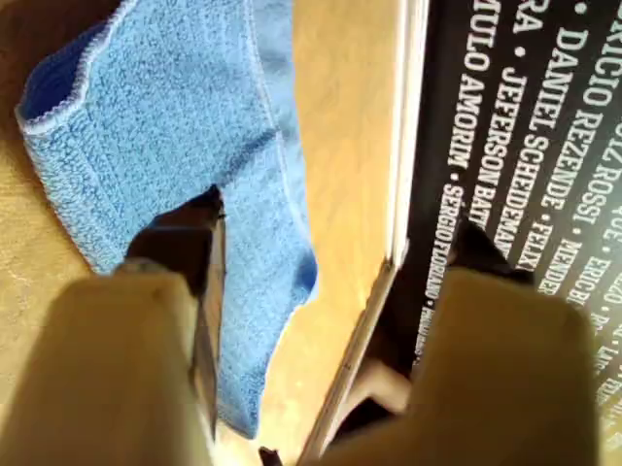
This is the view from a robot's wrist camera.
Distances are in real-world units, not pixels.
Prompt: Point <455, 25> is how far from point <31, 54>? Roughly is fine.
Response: 522 millimetres

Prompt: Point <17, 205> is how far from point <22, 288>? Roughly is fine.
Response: 29 millimetres

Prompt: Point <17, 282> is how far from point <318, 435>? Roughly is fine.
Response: 588 millimetres

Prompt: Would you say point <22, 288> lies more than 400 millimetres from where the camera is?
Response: no

